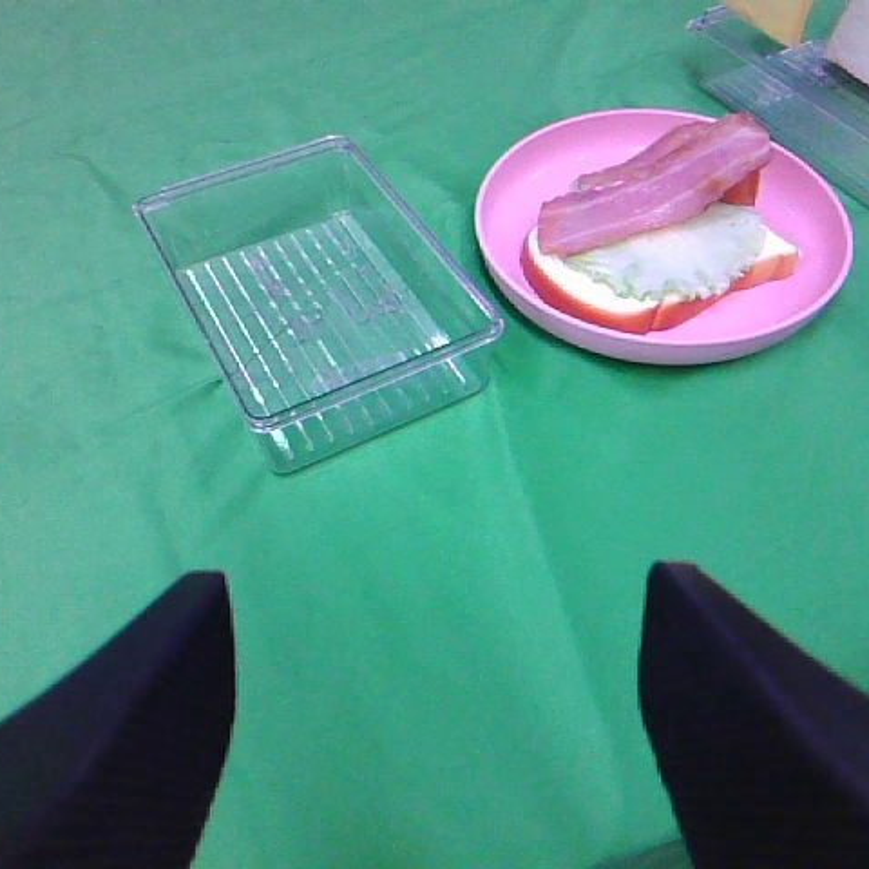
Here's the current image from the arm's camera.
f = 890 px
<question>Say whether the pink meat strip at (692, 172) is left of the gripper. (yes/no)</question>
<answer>No</answer>
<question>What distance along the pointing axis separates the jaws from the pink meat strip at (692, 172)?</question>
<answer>Around 40.9 centimeters</answer>
